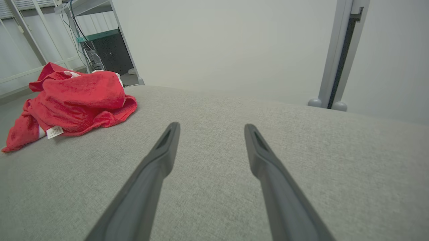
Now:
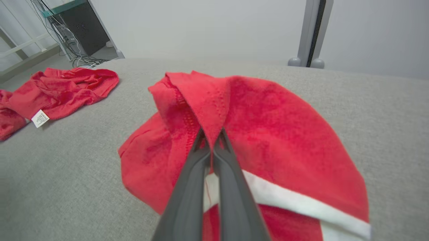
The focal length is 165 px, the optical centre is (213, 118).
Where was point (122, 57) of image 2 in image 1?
[142, 83]
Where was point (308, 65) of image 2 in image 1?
[329, 106]
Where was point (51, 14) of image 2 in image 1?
[84, 40]
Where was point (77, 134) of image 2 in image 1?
[88, 157]
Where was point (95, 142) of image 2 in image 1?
[105, 169]
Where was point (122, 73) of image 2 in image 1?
[142, 99]
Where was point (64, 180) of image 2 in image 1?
[64, 211]
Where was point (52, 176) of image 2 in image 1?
[51, 204]
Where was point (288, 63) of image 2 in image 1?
[308, 103]
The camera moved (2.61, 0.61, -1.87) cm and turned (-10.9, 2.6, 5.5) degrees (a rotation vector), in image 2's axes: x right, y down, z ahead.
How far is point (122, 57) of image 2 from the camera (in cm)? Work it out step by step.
Match in image 1: (142, 83)
Lens distortion: small
Without the rotation = (142, 83) rotated by (10.9, -2.6, -5.5) degrees = (124, 55)
Shift in x = 124 - 122 = 2 px, too small to triangulate
Depth ≈ 99.7 cm
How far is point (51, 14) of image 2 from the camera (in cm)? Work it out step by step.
Match in image 1: (84, 40)
Lens distortion: too large to triangulate
Depth ≈ 131.3 cm
